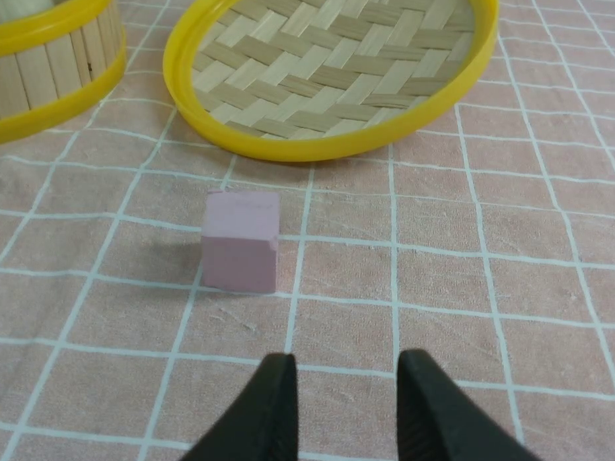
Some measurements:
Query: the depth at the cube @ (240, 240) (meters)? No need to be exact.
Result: From where the picture was taken, the cube @ (240, 240) is about 0.26 m away.
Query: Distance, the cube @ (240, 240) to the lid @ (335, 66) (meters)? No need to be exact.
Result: Measured point to point, the cube @ (240, 240) and the lid @ (335, 66) are 0.20 m apart.
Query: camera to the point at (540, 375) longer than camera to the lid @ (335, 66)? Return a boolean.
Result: False
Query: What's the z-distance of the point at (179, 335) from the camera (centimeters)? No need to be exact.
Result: The point at (179, 335) sits 26 cm from the camera.
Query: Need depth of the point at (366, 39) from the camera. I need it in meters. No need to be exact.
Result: The camera is separated from the point at (366, 39) by 0.42 m.
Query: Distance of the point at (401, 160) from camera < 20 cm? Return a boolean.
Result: False
